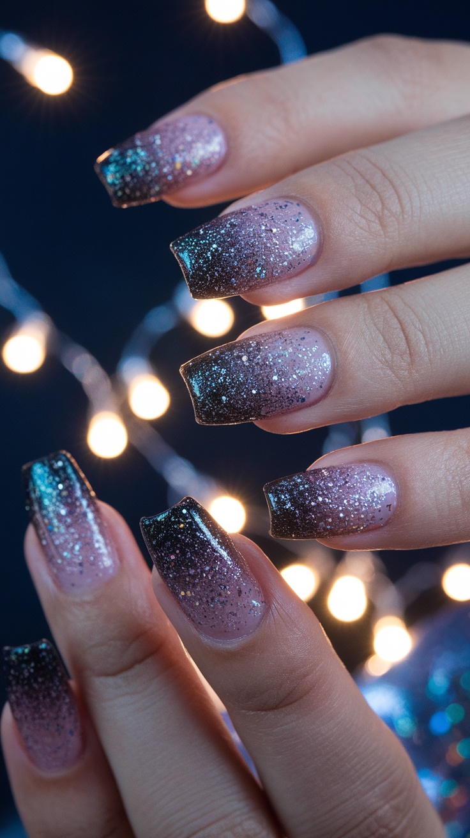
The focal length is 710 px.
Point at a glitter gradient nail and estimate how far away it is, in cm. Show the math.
Location: (260, 377)
Opposite edges: (191, 394), (332, 357)
Size in the image = √((332 − 191)² + (394 − 357)²) = 146 px
Physical size ≈ 2.0 cm
Depth = focal length × physical size ÷ size in the image = 710 × 2.0 ÷ 146 = 9.7 cm
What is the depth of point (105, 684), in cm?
10.9
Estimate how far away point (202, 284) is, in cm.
9.9
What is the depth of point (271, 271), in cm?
9.9
